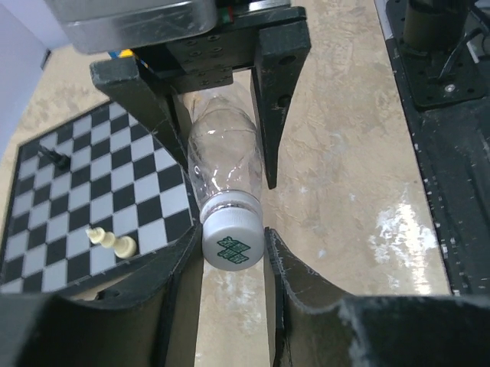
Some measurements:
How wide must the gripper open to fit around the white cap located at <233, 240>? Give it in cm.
Close to 2.7 cm.

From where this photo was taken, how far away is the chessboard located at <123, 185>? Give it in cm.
It's 40.7 cm away.

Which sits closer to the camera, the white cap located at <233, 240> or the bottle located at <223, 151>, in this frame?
Closer: the white cap

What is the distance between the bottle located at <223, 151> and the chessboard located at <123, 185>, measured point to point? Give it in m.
0.289 m or so.

